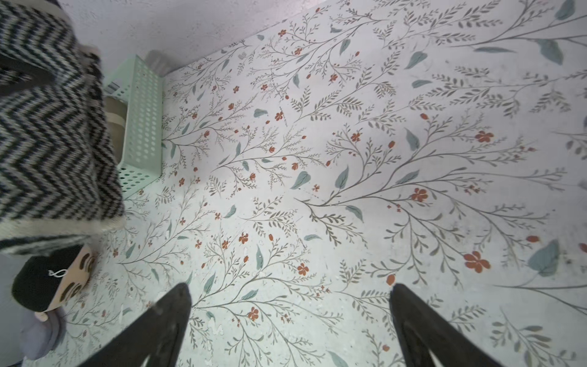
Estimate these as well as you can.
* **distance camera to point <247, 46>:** 47 centimetres.
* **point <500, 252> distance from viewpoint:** 19 centimetres.
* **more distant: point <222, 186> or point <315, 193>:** Point <222, 186>.
